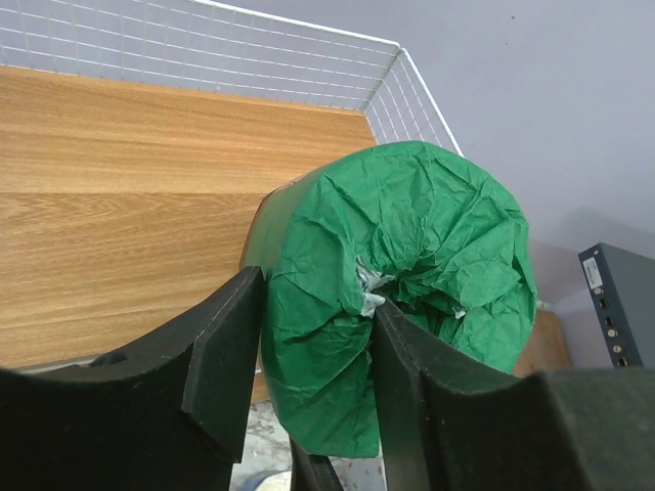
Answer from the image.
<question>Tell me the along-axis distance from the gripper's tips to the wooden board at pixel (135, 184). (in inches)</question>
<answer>Looks like 4.2 inches.</answer>
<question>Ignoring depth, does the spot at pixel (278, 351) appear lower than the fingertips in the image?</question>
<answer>Yes.</answer>
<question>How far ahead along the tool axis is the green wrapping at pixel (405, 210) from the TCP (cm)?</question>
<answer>That'd be 0.9 centimeters.</answer>
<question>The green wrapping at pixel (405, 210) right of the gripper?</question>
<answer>yes</answer>
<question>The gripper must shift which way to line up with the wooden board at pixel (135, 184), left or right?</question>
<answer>Left, as far as I can tell.</answer>
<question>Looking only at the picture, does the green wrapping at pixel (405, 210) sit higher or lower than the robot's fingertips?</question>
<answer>In the picture, the green wrapping at pixel (405, 210) appears higher than the robot's fingertips.</answer>
